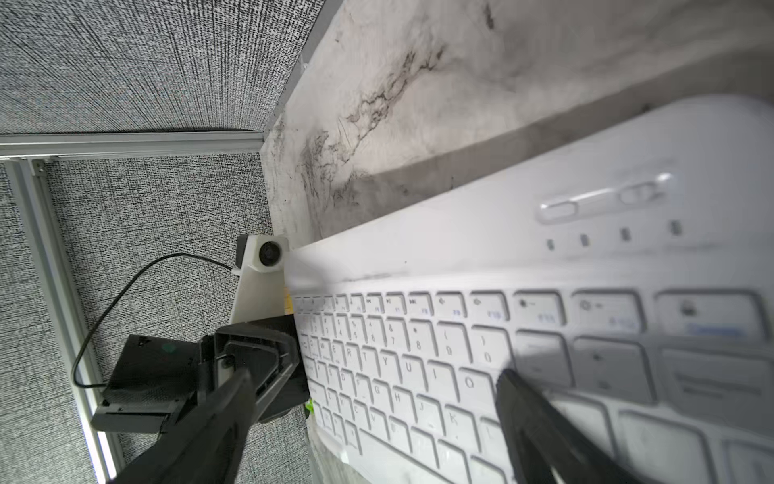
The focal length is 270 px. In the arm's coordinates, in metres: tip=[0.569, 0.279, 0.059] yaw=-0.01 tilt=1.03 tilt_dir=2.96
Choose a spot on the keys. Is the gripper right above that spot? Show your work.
Keys: at (397, 376)
Where the gripper would land: (444, 358)
Gap right in the picture ≈ -0.024 m
Gap up in the picture ≈ -0.025 m
Picture right, in the arm's axes = (cos(yaw), sin(yaw)) = (cos(-0.01), sin(-0.01)) = (1.000, -0.010)
Picture up, in the arm's axes = (-sin(yaw), cos(yaw)) = (0.010, 1.000)
Move = gap right × picture right + gap up × picture up = -0.024 × (1.000, -0.010) + (-0.025) × (0.010, 1.000) = (-0.024, -0.025) m
Target = tip + move = (0.569, 0.279) + (-0.024, -0.025) = (0.545, 0.254) m
Length of the move = √((-0.024)² + (-0.025)²) = 0.035 m
Lined up (within 0.02 m)? 0.035 ≥ 0.02, so no
